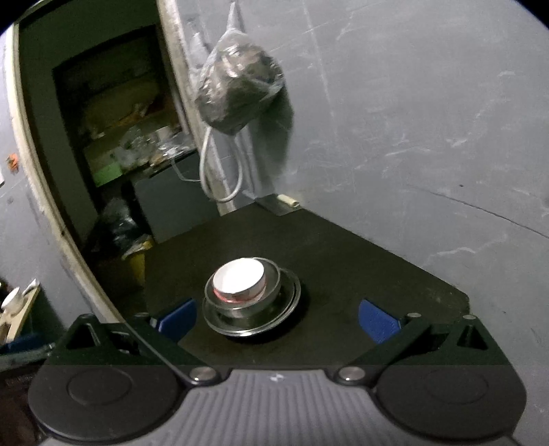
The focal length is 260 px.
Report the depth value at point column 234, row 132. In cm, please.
69.5 centimeters
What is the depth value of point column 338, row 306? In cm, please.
38.6 centimeters
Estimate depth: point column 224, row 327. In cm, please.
36.2 centimeters
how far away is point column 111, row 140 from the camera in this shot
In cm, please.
168.8 centimeters
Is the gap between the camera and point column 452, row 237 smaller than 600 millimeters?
yes
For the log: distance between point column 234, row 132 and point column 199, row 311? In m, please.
0.513 meters
